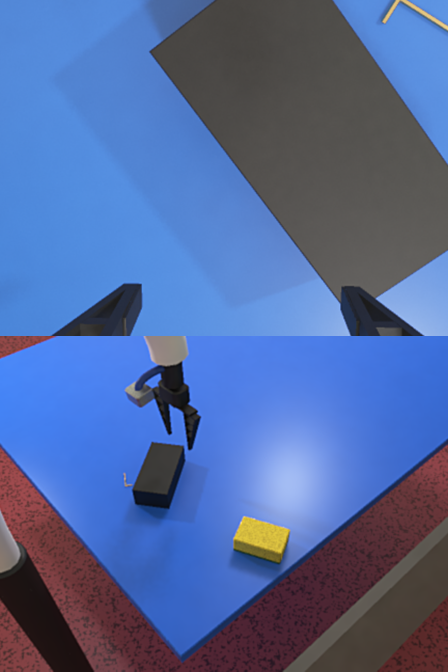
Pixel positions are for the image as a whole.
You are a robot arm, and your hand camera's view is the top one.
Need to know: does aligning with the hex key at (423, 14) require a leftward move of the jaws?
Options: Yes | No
No
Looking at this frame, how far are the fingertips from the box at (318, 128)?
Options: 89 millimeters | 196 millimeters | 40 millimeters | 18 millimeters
89 millimeters
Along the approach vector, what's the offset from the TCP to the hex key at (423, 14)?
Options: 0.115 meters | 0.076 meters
0.115 meters
